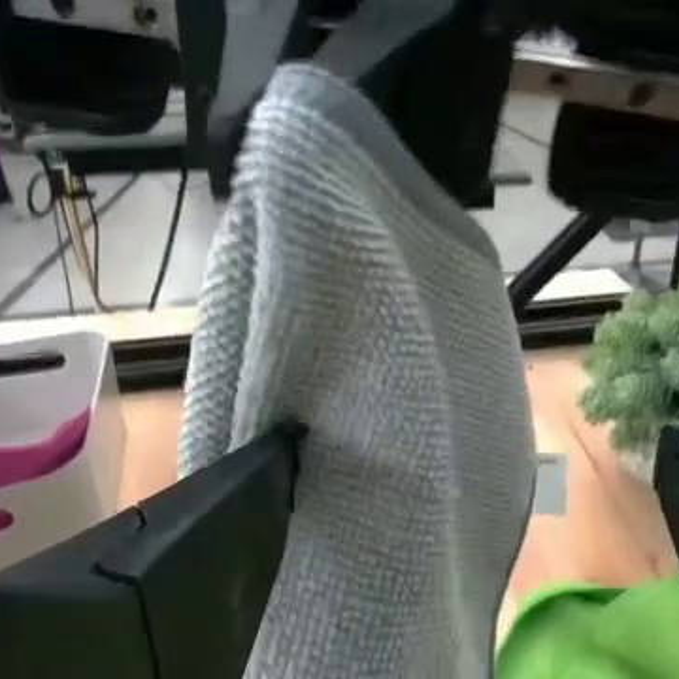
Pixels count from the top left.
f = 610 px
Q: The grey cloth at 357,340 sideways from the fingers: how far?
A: 2.1 centimeters to the left
